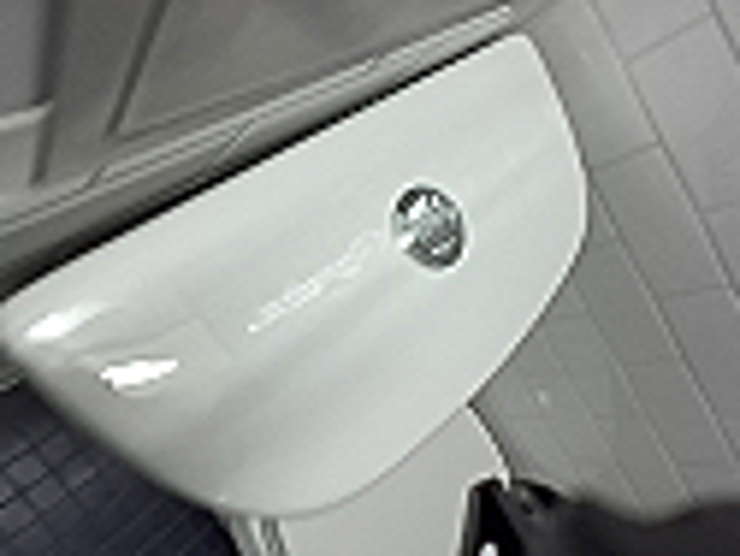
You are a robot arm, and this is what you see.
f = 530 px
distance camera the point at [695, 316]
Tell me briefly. The depth of the point at [695, 316] is 0.527 meters.
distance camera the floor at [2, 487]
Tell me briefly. The depth of the floor at [2, 487] is 0.884 meters.
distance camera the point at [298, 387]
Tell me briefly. The depth of the point at [298, 387] is 0.301 meters.
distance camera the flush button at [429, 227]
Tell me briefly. The depth of the flush button at [429, 227] is 0.365 meters.
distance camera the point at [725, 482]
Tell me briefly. The depth of the point at [725, 482] is 0.599 meters.
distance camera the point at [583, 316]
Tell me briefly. The depth of the point at [583, 316] is 0.621 meters.
